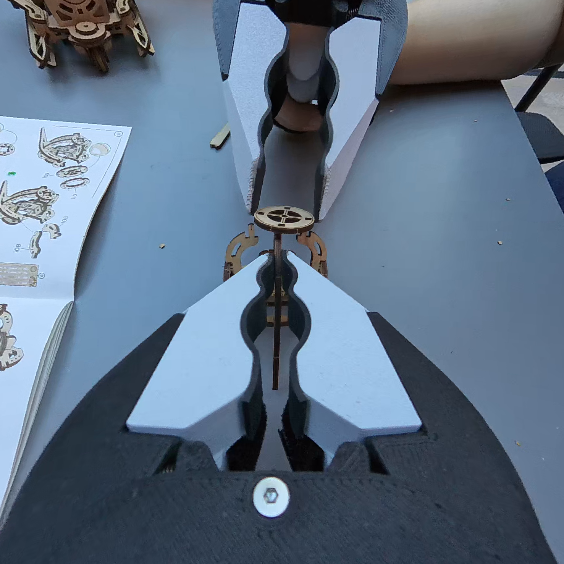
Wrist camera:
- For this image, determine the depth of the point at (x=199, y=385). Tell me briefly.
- Somewhere near 73 mm.
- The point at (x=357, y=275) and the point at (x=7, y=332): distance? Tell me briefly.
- Roughly 204 mm in a straight line.
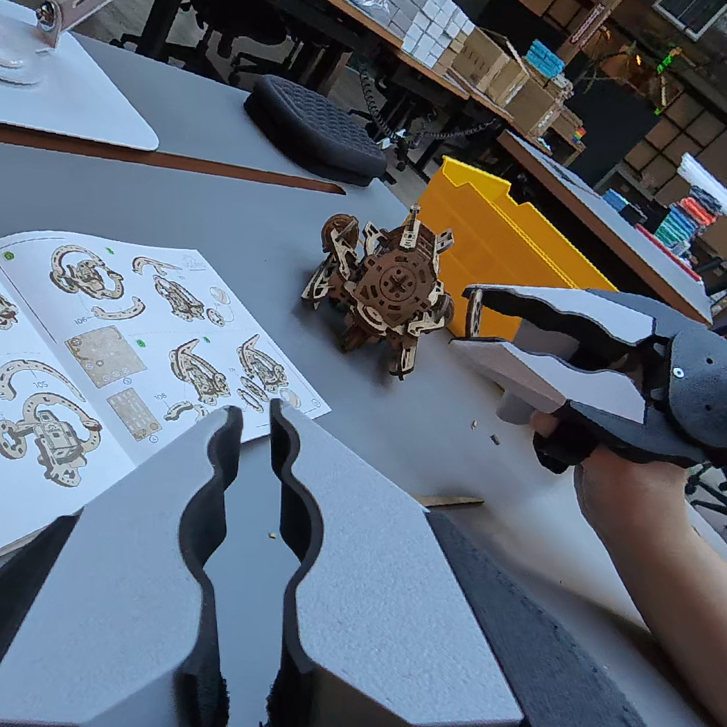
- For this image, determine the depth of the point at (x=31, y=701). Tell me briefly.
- Somewhere near 54 mm.
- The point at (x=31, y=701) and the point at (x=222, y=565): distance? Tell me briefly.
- Roughly 162 mm in a straight line.
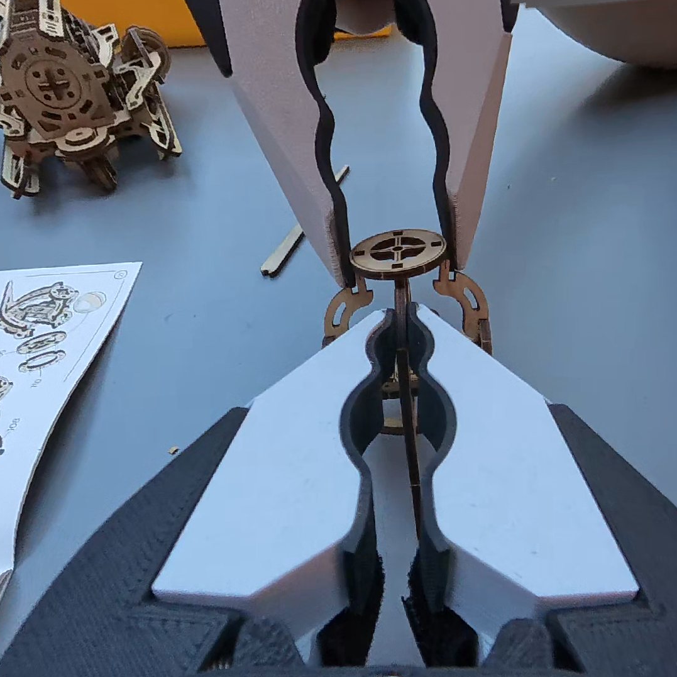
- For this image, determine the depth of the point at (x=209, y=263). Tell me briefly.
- Somewhere near 272 mm.
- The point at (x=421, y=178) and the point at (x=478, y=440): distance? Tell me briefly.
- Roughly 238 mm in a straight line.
